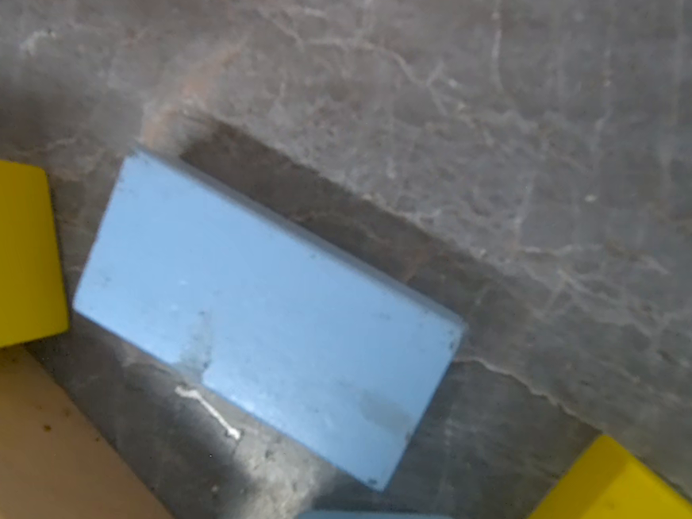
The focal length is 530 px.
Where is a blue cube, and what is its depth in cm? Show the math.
Position in the image: (209, 282)
Edge pixels: (100, 227), (425, 407)
Size in the image = sqrt((425 - 100)^2 + (407 - 227)^2) = 372 px
Real size ≈ 5.9 cm
Depth = focal length * real size / size in the image = 530 * 5.9 / 372 = 8.4 cm
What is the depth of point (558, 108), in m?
0.089
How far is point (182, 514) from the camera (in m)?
0.108
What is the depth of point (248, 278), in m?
0.085
